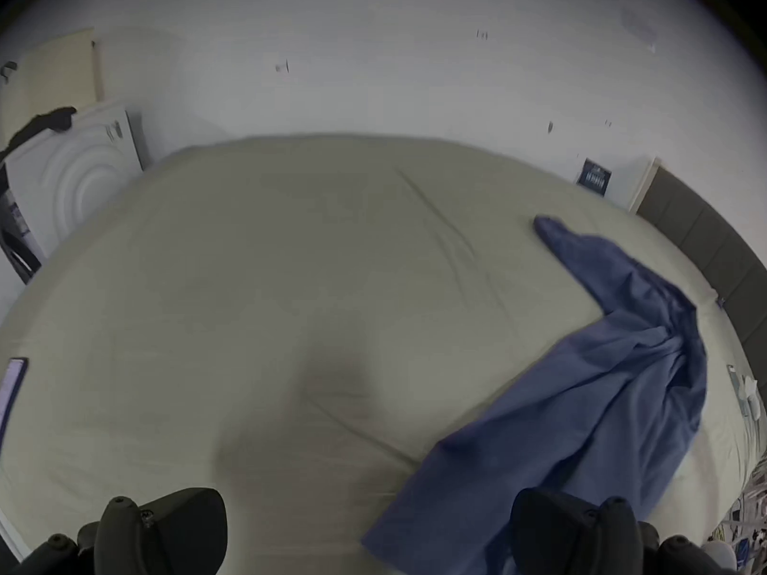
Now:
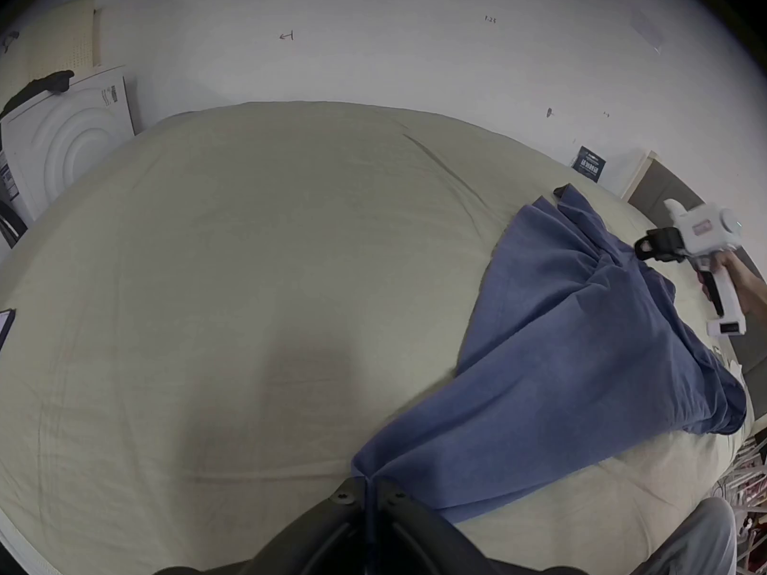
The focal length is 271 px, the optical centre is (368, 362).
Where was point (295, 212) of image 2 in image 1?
[235, 258]
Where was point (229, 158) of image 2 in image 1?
[191, 190]
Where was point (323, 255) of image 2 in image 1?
[252, 315]
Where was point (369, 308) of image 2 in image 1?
[289, 381]
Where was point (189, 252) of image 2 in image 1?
[134, 312]
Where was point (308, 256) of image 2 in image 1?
[237, 317]
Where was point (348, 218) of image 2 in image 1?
[287, 262]
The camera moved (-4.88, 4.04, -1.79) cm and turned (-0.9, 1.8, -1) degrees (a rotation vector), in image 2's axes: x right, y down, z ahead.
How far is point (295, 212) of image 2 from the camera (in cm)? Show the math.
Same point in image 1: (235, 258)
Lens distortion: too large to triangulate
Depth ≈ 20.3 cm
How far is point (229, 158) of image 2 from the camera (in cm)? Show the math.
Same point in image 1: (191, 190)
Lens distortion: too large to triangulate
Depth ≈ 25.9 cm
